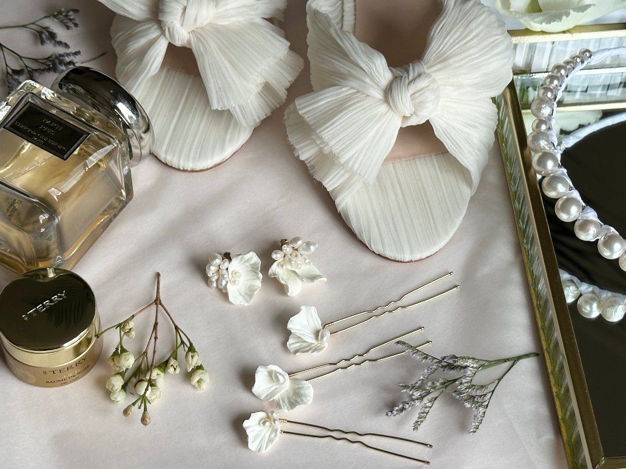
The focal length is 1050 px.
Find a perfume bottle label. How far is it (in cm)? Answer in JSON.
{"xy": [46, 131], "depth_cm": 44.2}
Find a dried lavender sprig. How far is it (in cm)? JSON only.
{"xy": [461, 381], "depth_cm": 43.3}
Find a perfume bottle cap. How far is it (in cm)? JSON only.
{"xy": [110, 103], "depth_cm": 44.4}
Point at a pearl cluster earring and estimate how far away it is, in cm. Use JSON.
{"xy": [295, 265], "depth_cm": 46.1}
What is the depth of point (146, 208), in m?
0.483
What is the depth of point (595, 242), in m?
0.467
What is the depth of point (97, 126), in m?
0.457
